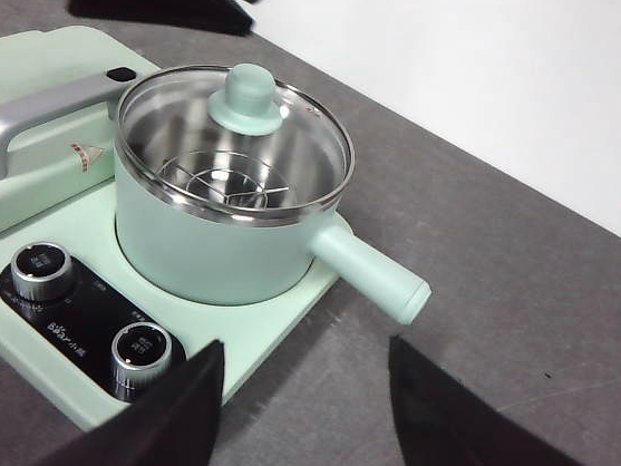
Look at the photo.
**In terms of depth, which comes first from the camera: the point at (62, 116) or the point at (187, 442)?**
The point at (187, 442)

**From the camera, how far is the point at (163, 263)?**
12.7 inches

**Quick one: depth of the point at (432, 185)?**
24.3 inches

